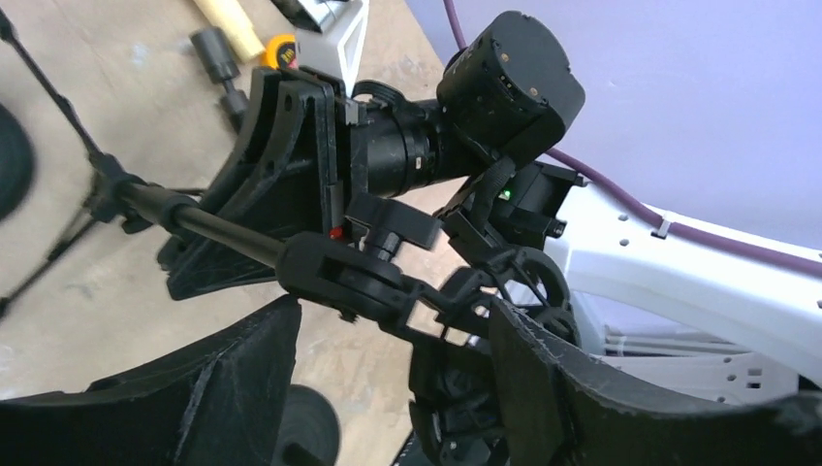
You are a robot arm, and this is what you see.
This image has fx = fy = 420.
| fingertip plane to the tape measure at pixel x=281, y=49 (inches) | 12.5 |
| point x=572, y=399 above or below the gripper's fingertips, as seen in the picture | below |
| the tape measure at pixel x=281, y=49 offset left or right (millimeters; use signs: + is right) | -121 |
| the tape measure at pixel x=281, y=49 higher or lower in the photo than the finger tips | higher |
